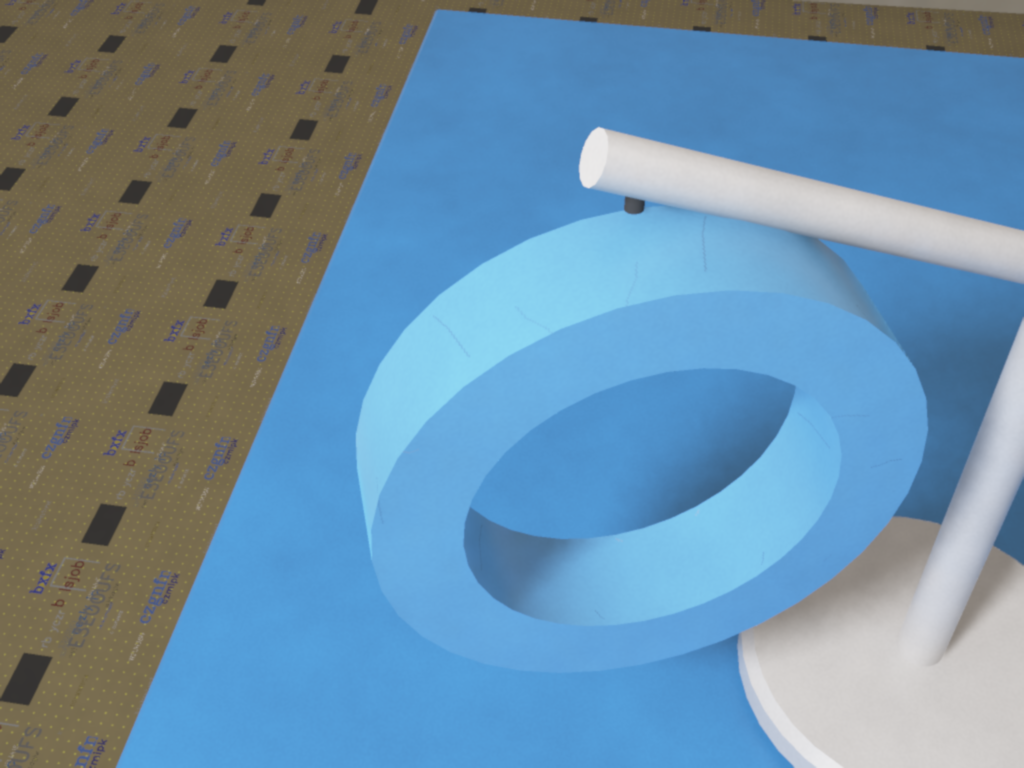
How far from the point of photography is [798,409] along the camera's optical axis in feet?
0.858

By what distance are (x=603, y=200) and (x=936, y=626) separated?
0.250m

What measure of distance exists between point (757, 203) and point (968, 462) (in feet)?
0.379

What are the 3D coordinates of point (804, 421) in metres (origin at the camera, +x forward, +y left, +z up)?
(0.259, -0.061, -0.008)

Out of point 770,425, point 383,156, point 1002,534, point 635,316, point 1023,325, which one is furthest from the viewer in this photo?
point 383,156

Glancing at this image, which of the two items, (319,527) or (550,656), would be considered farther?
(319,527)

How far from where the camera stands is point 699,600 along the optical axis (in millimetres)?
269

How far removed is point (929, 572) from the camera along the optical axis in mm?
324

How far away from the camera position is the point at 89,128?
2168mm

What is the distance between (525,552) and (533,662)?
0.079ft

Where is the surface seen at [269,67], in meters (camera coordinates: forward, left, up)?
(2.314, 0.454, 0.593)

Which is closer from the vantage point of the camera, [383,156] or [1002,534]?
[1002,534]

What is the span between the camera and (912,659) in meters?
0.346

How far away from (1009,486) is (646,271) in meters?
0.135

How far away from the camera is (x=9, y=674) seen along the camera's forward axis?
4.566 ft

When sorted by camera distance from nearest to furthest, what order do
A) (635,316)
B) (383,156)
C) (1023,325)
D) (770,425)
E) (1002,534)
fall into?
(635,316), (1023,325), (1002,534), (770,425), (383,156)

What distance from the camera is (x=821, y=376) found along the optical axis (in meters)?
0.223

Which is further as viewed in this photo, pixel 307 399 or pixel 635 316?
pixel 307 399

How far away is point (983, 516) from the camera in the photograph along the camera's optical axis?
11.79 inches

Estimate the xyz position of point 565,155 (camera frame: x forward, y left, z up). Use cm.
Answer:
(54.6, -2.4, 10.1)

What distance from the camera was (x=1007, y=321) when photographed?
1.540ft

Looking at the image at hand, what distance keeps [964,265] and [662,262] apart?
2.73 inches

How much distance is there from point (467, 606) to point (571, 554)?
3.7 centimetres
